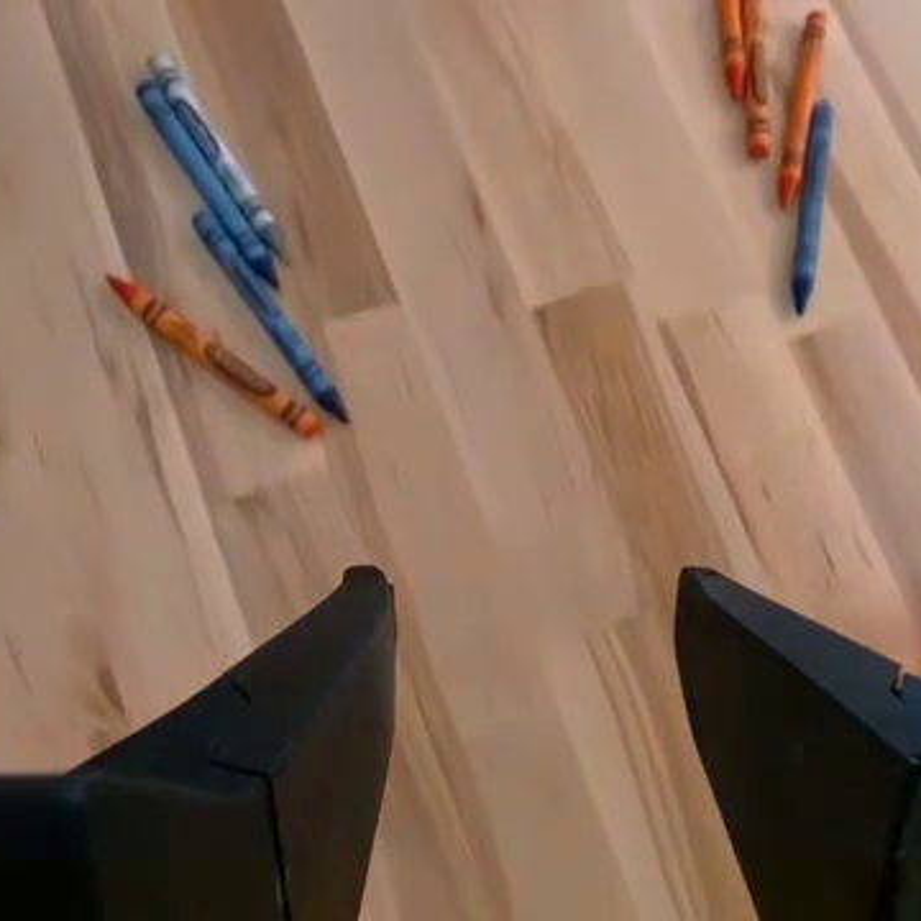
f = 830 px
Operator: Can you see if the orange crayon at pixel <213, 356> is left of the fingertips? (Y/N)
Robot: Y
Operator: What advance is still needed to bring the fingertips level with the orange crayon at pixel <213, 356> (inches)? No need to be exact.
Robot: 7
